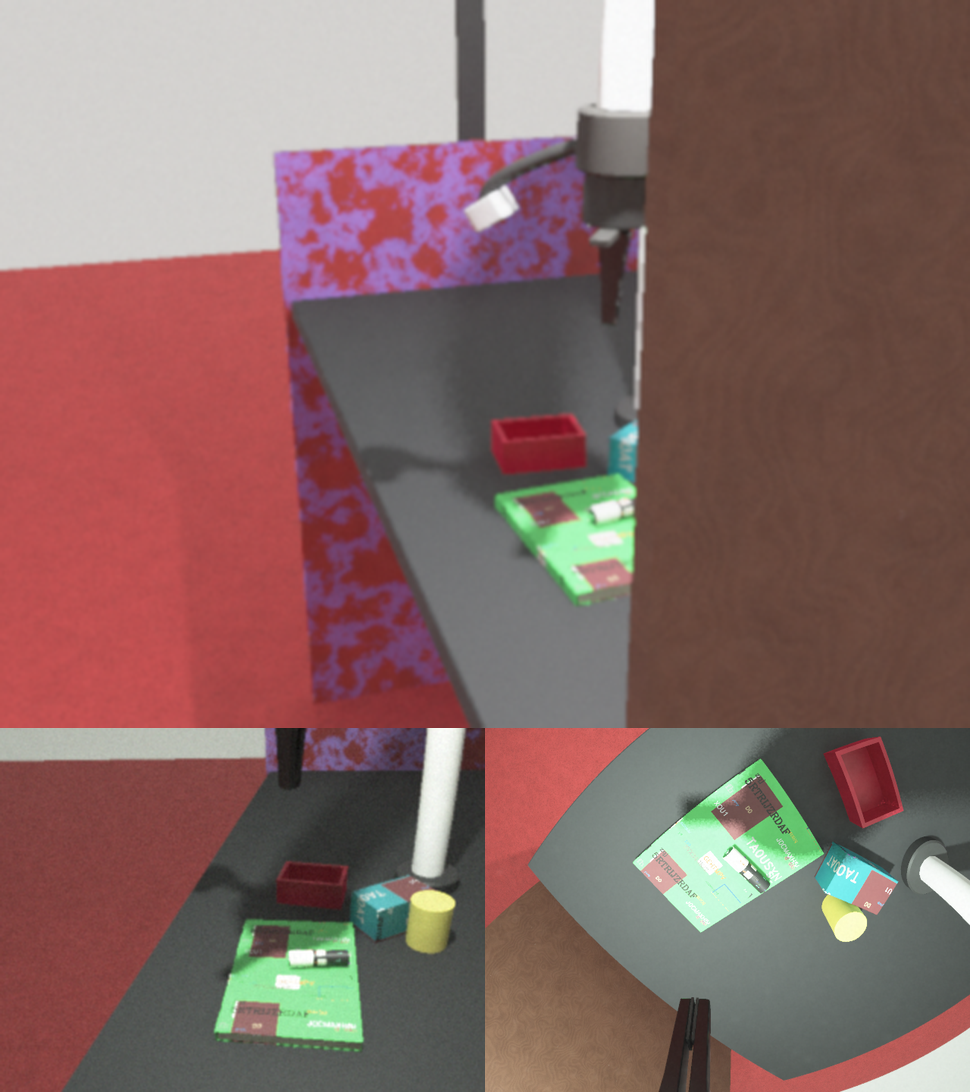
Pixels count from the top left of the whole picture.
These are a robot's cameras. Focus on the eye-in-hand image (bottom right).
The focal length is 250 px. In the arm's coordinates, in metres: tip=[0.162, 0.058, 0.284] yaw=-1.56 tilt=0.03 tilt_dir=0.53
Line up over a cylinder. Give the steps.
Cylinder: pixel (844, 918)
Going straight down, the gripper lands at: (718, 860)
Error right in the image ≈ 0.156 m
Error up in the image ≈ -0.055 m
Image right, in the arm's axes = (cos(yaw), sin(yaw)) = (cos(-1.56), sin(-1.56)) = (0.011, -1.000)
Image up, in the arm's axes = (-sin(yaw), cos(yaw)) = (1.000, 0.011)
Move = error right · image right + error up · image up = 0.156 · (0.011, -1.000) + (-0.055) · (1.000, 0.011) = (-0.053, -0.157) m
Goal = tip + move = (0.162, 0.058) + (-0.053, -0.157) = (0.109, -0.099) m
Length of the move = √((-0.053)² + (-0.157)²) = 0.166 m
Lined up to begin with (within 0.02 m)? 0.166 ≥ 0.02, so no
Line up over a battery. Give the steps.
Battery: pixel (746, 870)
Going straight down, the gripper lands at: (718, 860)
Error right in the image ≈ 0.033 m
Error up in the image ≈ -0.005 m
Image right, in the arm's axes = (cos(yaw), sin(yaw)) = (cos(-1.56), sin(-1.56)) = (0.011, -1.000)
Image up, in the arm's axes = (-sin(yaw), cos(yaw)) = (1.000, 0.011)
Move = error right · image right + error up · image up = 0.033 · (0.011, -1.000) + (-0.005) · (1.000, 0.011) = (-0.005, -0.033) m
Goal = tip + move = (0.162, 0.058) + (-0.005, -0.033) = (0.157, 0.025) m
Length of the move = √((-0.005)² + (-0.033)²) = 0.033 m
Lined up to begin with (within 0.02 m)? 0.033 ≥ 0.02, so no
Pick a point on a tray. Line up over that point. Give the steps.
Tray: pixel (865, 781)
Going straight down, the gripper lands at: (718, 860)
Error right in the image ≈ 0.181 m
Error up in the image ≈ 0.110 m
Image right, in the arm's axes = (cos(yaw), sin(yaw)) = (cos(-1.56), sin(-1.56)) = (0.011, -1.000)
Image up, in the arm's axes = (-sin(yaw), cos(yaw)) = (1.000, 0.011)
Move = error right · image right + error up · image up = 0.181 · (0.011, -1.000) + 0.110 · (1.000, 0.011) = (0.112, -0.180) m
Goal = tip + move = (0.162, 0.058) + (0.112, -0.180) = (0.274, -0.122) m
Length of the move = √(0.112² + (-0.180)²) = 0.212 m
Lined up to begin with (within 0.02 m)? 0.212 ≥ 0.02, so no
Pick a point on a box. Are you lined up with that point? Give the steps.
Box: pixel (855, 879)
Going straight down, the gripper lands at: (718, 860)
Error right in the image ≈ 0.163 m
Error up in the image ≈ -0.005 m
Image right, in the arm's axes = (cos(yaw), sin(yaw)) = (cos(-1.56), sin(-1.56)) = (0.011, -1.000)
Image up, in the arm's axes = (-sin(yaw), cos(yaw)) = (1.000, 0.011)
Move = error right · image right + error up · image up = 0.163 · (0.011, -1.000) + (-0.005) · (1.000, 0.011) = (-0.003, -0.163) m
Goal = tip + move = (0.162, 0.058) + (-0.003, -0.163) = (0.159, -0.105) m
Length of the move = √((-0.003)² + (-0.163)²) = 0.163 m
Lined up (within 0.02 m)? 0.163 ≥ 0.02, so no
